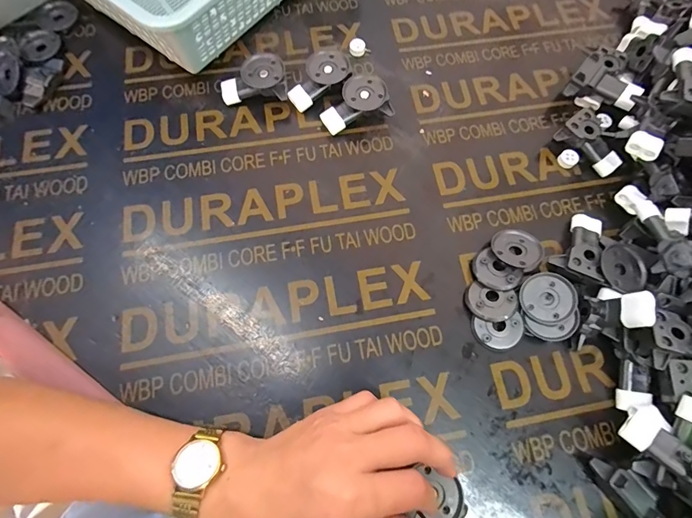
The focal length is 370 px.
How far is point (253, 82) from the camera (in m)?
0.364
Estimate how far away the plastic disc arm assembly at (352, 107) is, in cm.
37.5
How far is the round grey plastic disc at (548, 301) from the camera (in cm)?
31.7
